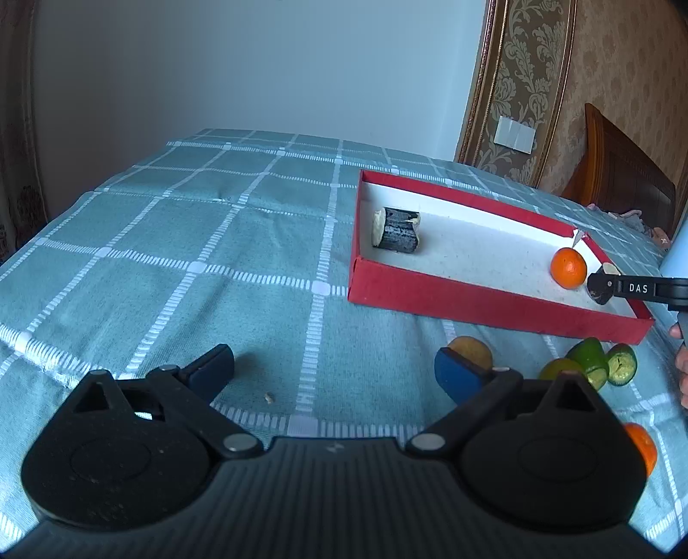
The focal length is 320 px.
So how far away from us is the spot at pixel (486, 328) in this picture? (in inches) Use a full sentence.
From where the picture was taken, the spot at pixel (486, 328) is about 8.2 inches away.
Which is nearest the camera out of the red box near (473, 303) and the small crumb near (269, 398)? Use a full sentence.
Of the red box near (473, 303) and the small crumb near (269, 398), the camera is closer to the small crumb.
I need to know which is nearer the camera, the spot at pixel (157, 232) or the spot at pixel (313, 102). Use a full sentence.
Of the spot at pixel (157, 232) and the spot at pixel (313, 102), the one in front from the camera's view is the spot at pixel (157, 232).
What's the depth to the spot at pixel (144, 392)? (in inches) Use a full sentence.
From the viewpoint of this photo, the spot at pixel (144, 392) is 3.2 inches away.
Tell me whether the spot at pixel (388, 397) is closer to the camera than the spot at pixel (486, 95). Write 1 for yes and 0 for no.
1
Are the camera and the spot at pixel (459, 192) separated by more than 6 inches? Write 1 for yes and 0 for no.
1
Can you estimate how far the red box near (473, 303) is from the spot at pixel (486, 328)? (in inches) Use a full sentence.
A string stretched from the spot at pixel (486, 328) to the red box near (473, 303) would measure 1.2 inches.
